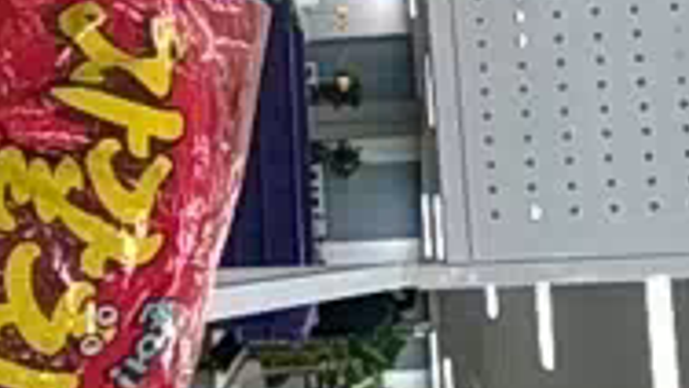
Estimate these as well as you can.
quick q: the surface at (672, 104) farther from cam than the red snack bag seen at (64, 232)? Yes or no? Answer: Yes.
